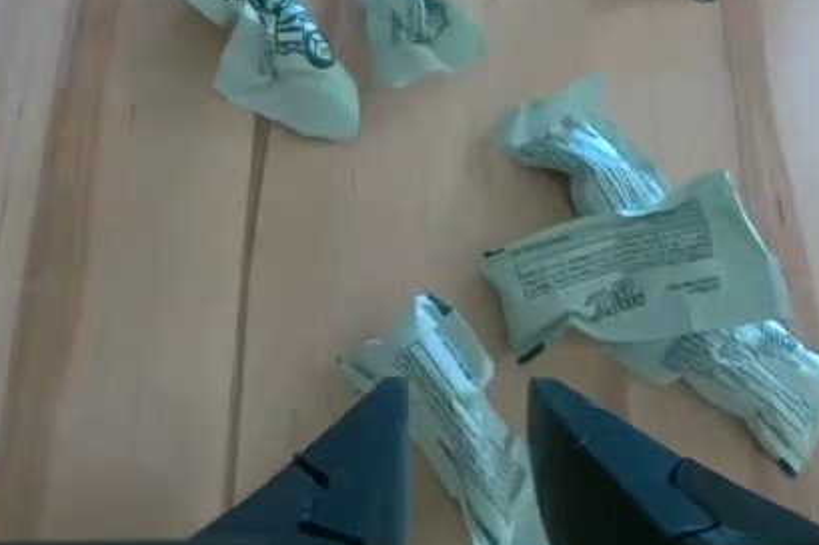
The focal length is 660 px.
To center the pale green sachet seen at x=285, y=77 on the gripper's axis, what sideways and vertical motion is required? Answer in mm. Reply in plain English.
The gripper should go 40 mm to the left and 52 mm up.
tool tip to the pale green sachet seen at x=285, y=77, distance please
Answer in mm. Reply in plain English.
Roughly 83 mm.
